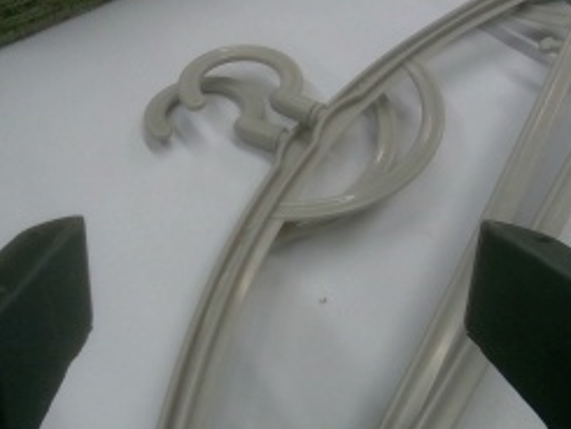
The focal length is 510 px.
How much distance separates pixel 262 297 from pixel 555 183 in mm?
135

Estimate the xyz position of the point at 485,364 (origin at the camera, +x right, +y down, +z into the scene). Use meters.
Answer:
(0.070, 0.053, 0.187)

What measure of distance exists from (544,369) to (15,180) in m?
0.250

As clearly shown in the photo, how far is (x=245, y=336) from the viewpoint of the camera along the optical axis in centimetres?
20.2

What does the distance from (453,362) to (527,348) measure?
0.337 ft

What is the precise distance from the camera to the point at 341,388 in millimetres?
190

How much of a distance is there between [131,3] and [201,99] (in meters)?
0.137

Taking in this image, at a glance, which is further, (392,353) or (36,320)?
(392,353)

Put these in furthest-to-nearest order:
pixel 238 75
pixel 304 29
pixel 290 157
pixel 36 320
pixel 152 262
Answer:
pixel 304 29 > pixel 238 75 > pixel 290 157 > pixel 152 262 > pixel 36 320

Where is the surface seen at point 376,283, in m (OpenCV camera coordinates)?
(0.037, 0.028, 0.216)

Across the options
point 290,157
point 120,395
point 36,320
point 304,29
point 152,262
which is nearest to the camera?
point 36,320

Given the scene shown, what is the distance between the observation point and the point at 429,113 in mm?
249

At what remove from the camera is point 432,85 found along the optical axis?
25.9cm

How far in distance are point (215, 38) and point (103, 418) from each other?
23.4cm

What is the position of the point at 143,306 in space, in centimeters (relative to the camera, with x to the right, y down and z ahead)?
(-6.0, 3.9, 20.9)

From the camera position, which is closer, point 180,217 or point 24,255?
point 24,255

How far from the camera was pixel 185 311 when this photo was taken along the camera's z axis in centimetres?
20.7

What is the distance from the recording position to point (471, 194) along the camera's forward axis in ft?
0.797

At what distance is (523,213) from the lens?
0.773ft

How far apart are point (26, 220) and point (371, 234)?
164 millimetres

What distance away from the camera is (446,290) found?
21.2 centimetres

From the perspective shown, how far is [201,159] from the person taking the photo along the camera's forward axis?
258 mm

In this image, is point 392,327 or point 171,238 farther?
point 171,238
